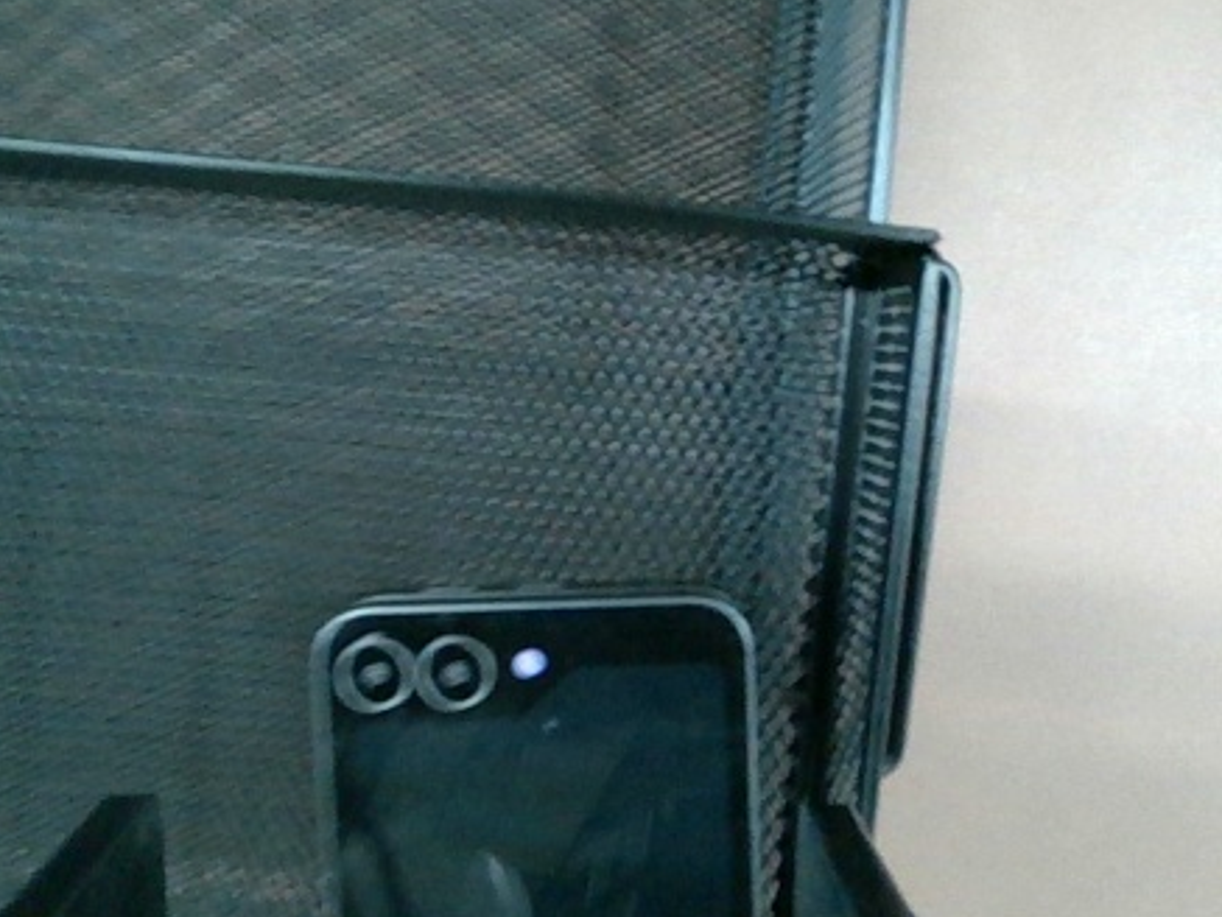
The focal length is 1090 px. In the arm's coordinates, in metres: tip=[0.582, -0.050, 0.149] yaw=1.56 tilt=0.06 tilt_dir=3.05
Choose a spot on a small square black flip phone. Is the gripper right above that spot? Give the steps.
Small square black flip phone: at (532, 851)
Going straight down, the gripper lands at: (496, 797)
Error right in the picture ~ 0.005 m
Error up in the picture ~ -0.010 m
Picture right, in the arm's axes = (cos(yaw), sin(yaw)) = (cos(1.56), sin(1.56)) = (0.011, 1.000)
Picture up, in the arm's axes = (-sin(yaw), cos(yaw)) = (-1.000, 0.011)
Move = error right * picture right + error up * picture up = 0.005 * (0.011, 1.000) + (-0.010) * (-1.000, 0.011) = (0.010, 0.005) m
Target = tip + move = (0.582, -0.050) + (0.010, 0.005) = (0.592, -0.045) m
Distance to move = sqrt(0.010**2 + 0.005**2) = 0.011 m
Lined up (within 0.02 m)? 0.011 < 0.02, so yes
